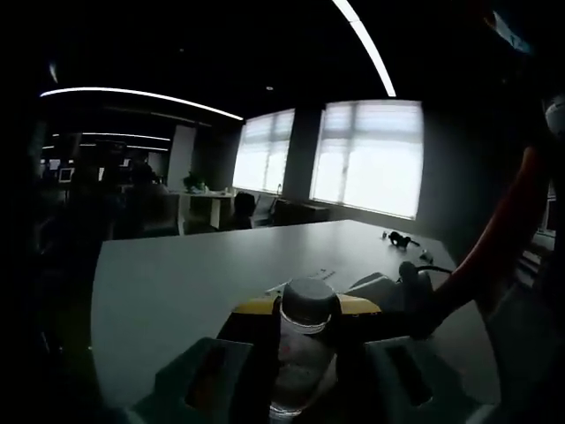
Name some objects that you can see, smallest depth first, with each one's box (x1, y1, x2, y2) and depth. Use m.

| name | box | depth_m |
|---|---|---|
| small black object | [388, 231, 420, 249] | 1.207 |
| office chair | [139, 193, 184, 238] | 1.384 |
| office chair | [252, 194, 279, 227] | 2.717 |
| green potted plant | [183, 172, 206, 193] | 3.017 |
| white desk | [171, 192, 234, 229] | 3.068 |

